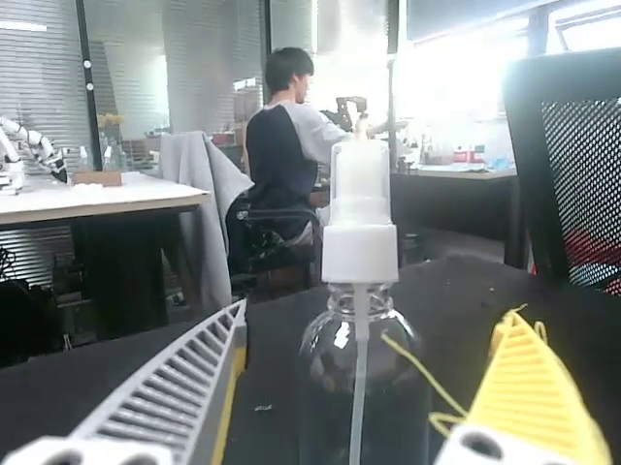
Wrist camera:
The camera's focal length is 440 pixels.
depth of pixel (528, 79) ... 15.0 in
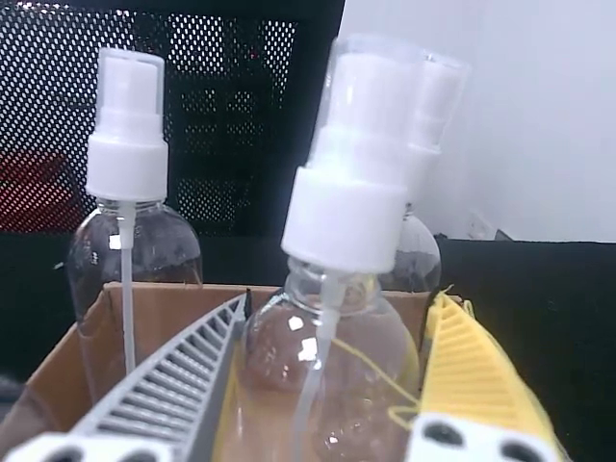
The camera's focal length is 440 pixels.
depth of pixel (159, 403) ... 3.3 in
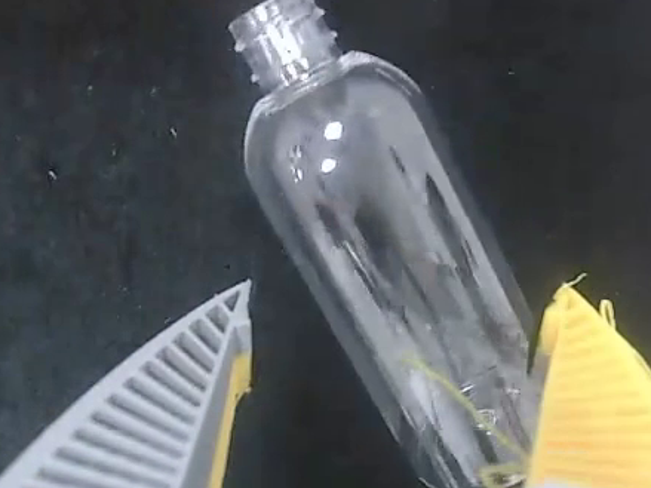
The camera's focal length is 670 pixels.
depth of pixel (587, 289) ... 7.4 in
